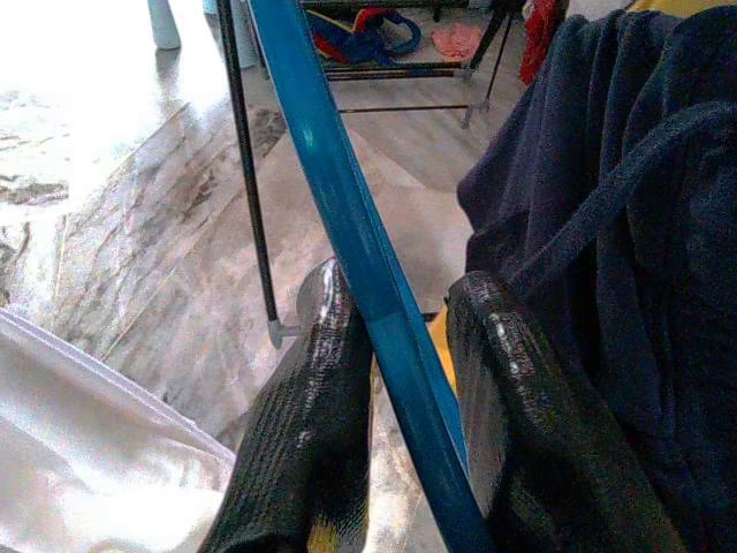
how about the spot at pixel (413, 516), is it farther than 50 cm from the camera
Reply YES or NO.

YES

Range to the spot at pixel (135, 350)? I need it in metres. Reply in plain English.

Seen from the camera, the spot at pixel (135, 350) lies at a depth of 0.797 m.

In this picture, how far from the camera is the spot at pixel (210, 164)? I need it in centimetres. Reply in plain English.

The spot at pixel (210, 164) sits 105.2 cm from the camera.

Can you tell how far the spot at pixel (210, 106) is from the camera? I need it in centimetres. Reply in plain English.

Seen from the camera, the spot at pixel (210, 106) lies at a depth of 116.0 cm.

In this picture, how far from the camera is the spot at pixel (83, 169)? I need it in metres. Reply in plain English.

From the lens, the spot at pixel (83, 169) is about 1.031 m away.

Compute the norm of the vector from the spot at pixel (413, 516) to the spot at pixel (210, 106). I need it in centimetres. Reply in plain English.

The spot at pixel (413, 516) and the spot at pixel (210, 106) are 101.4 cm apart.

